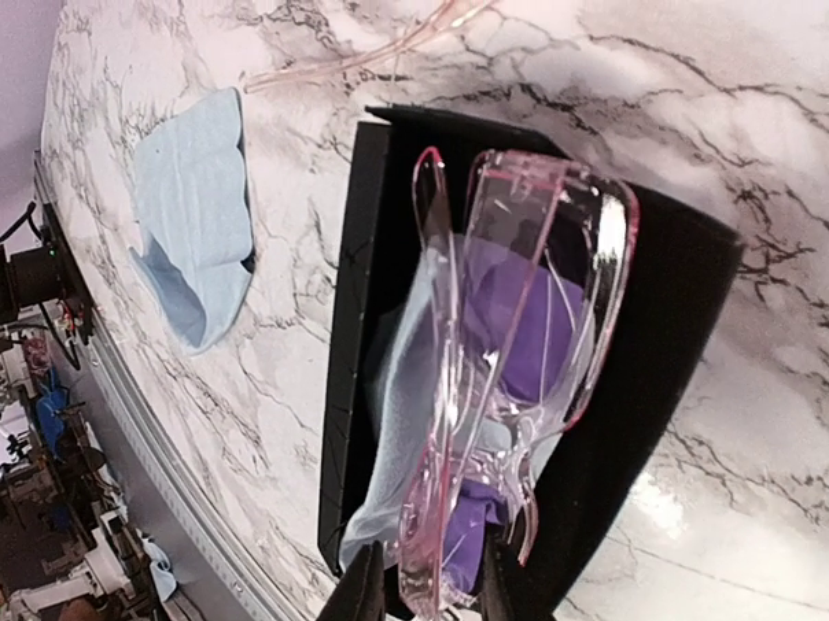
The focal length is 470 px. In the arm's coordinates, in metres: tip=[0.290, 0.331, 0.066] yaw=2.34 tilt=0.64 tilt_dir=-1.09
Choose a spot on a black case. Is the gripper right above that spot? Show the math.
Black case: pixel (688, 254)
Where the gripper would land: (505, 490)
Offset right in the picture ≈ 0.036 m
Offset up in the picture ≈ 0.064 m
Picture right, in the arm's axes = (cos(yaw), sin(yaw)) = (cos(2.34), sin(2.34)) = (-0.696, 0.718)
Picture up, in the arm's axes = (-sin(yaw), cos(yaw)) = (-0.718, -0.696)
Move = offset right × picture right + offset up × picture up = 0.036 × (-0.696, 0.718) + 0.064 × (-0.718, -0.696) = (-0.071, -0.019) m
Target = tip + move = (0.290, 0.331) + (-0.071, -0.019) = (0.219, 0.312) m
Length of the move = √((-0.071)² + (-0.019)²) = 0.073 m
Lined up (within 0.02 m)? 0.073 ≥ 0.02, so no
